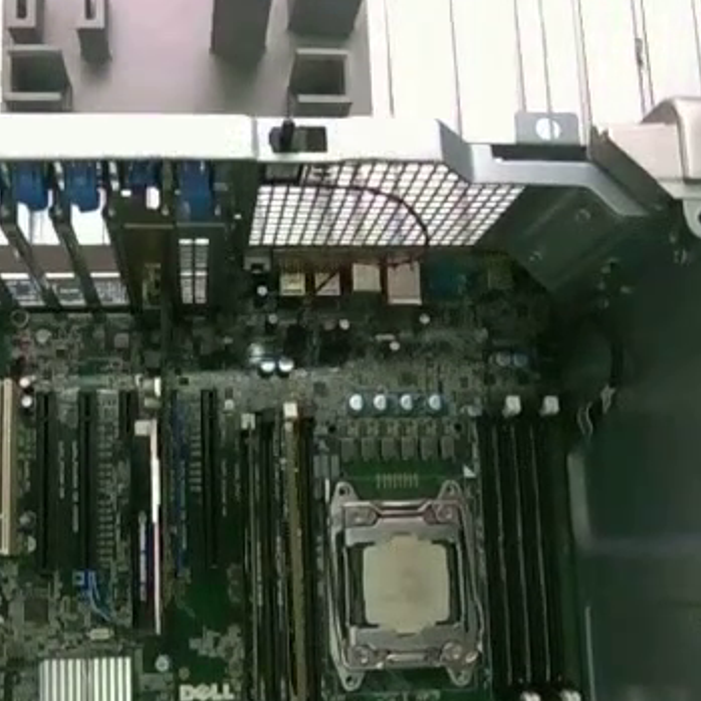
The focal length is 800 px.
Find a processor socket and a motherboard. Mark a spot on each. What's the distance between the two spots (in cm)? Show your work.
Processor socket: pixel (402, 605), depth ≈ 39.6 cm
Motherboard: pixel (260, 539), depth ≈ 40.1 cm
Gap across the image ≈ 7.8 cm
Depth gap = 40.1 − 39.6 = 0.5 cm
Straight-line distance = √(gap across the image² + depth gap²) = √(7.8² + 0.5²) = 7.8 cm
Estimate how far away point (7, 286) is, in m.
0.38
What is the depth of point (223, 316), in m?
0.42
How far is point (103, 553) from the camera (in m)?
0.39
